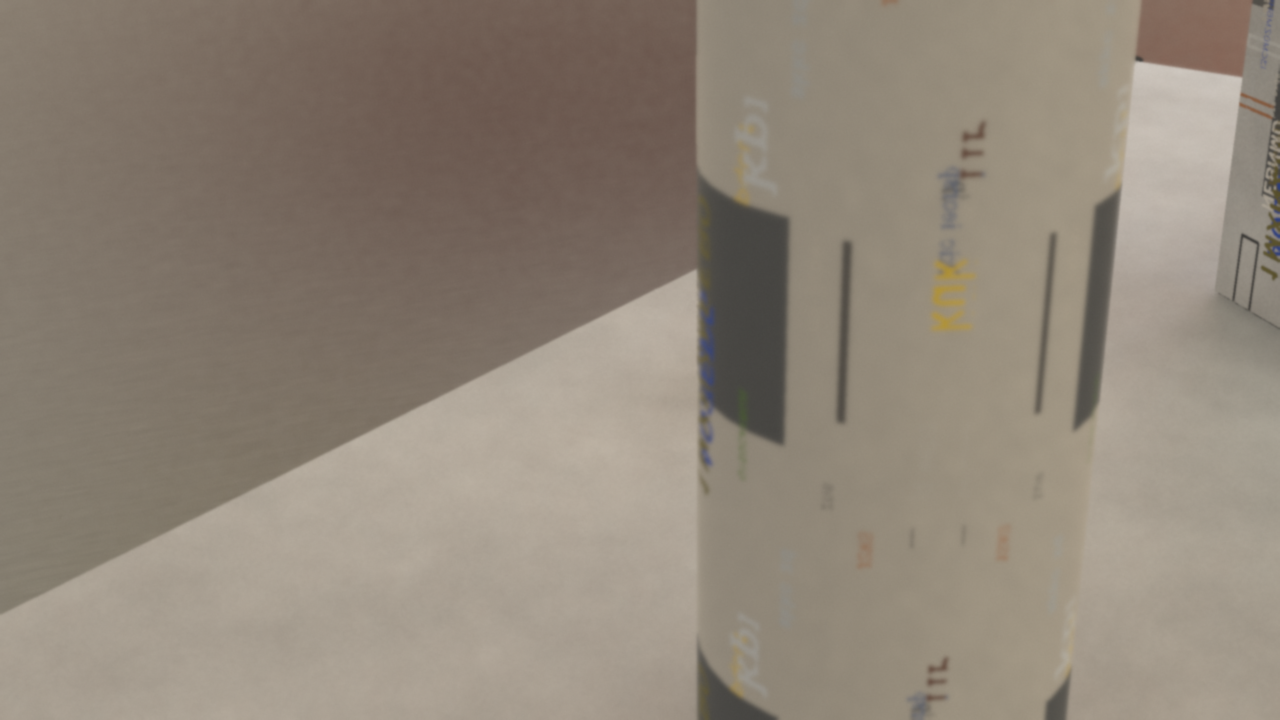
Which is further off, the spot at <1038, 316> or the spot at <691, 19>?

the spot at <691, 19>

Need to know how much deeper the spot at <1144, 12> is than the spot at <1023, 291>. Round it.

282 cm

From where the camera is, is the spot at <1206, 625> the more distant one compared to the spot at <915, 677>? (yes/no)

yes

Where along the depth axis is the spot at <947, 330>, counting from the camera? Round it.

20 cm

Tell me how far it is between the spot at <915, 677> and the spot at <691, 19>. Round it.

287 cm

